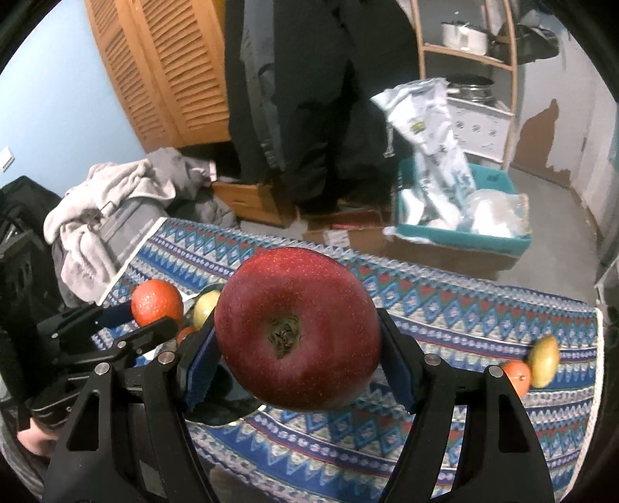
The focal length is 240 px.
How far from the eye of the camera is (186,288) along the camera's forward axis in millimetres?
467

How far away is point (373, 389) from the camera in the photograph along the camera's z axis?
0.881 feet

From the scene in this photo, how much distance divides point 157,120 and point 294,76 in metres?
0.73

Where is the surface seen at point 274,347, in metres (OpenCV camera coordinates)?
(-0.008, 0.030, 0.070)

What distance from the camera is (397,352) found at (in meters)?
0.07

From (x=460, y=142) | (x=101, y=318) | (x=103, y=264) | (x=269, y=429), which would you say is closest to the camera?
(x=101, y=318)

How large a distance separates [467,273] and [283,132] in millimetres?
569

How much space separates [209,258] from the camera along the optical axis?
49.3 centimetres

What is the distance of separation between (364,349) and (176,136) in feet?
3.46

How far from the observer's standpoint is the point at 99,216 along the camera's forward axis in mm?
487

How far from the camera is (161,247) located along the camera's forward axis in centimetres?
53.2

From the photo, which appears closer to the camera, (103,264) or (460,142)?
(103,264)

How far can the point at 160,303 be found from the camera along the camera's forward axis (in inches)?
6.07

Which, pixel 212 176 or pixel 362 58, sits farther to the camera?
pixel 212 176

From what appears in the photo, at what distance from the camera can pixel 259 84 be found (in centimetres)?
45.7

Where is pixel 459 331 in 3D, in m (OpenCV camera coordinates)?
(0.244, 0.123, 0.289)

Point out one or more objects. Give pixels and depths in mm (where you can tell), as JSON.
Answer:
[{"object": "yellow apple", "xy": [544, 360]}, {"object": "teal bin", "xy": [464, 237], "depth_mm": 414}, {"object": "blue patterned cloth", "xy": [445, 310], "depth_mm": 311}, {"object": "big red apple", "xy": [298, 329], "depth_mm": 70}, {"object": "wooden shelf", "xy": [464, 58]}]

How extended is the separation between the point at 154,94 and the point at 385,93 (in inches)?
33.76
